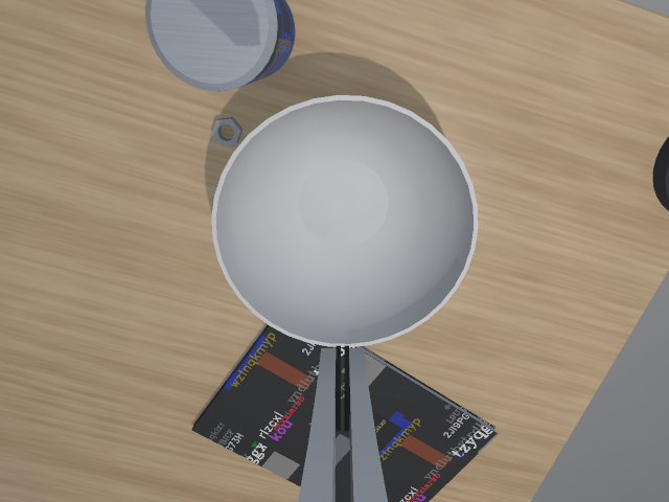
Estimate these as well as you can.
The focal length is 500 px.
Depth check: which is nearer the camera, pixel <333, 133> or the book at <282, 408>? pixel <333, 133>
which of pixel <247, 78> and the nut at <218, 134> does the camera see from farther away the nut at <218, 134>
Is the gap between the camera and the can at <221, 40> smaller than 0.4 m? Yep
